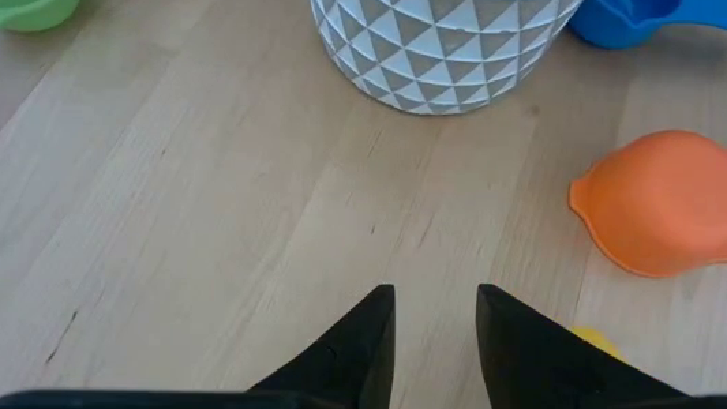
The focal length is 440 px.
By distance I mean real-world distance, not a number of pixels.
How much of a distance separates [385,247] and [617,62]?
0.185m

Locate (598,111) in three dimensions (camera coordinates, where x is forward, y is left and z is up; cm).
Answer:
(24.6, -13.5, 5.4)

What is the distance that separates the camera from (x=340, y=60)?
22.1cm

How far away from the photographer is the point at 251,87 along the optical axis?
0.231m

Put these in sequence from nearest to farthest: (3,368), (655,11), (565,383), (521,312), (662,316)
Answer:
(565,383) → (521,312) → (3,368) → (662,316) → (655,11)

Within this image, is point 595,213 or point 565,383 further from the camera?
point 595,213

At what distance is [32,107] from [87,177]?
4.6 cm

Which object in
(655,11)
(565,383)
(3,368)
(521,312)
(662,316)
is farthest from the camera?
(655,11)

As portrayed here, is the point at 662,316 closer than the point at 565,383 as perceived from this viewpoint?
No

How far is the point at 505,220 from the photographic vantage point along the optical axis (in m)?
0.218

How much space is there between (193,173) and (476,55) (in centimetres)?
13.8

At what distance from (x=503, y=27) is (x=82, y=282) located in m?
0.200

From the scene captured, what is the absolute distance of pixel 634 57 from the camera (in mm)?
262

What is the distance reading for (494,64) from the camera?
18.8 cm

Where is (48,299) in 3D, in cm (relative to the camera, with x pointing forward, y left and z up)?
(18.9, 13.0, -4.0)

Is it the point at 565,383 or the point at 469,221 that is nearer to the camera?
the point at 565,383

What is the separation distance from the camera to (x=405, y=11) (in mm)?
163

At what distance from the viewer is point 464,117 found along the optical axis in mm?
237

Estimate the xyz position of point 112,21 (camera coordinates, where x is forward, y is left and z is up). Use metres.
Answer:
(0.236, 0.127, 0.093)

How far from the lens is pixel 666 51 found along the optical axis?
266 millimetres

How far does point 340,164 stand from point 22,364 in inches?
6.09

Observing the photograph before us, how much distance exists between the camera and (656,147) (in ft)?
0.641
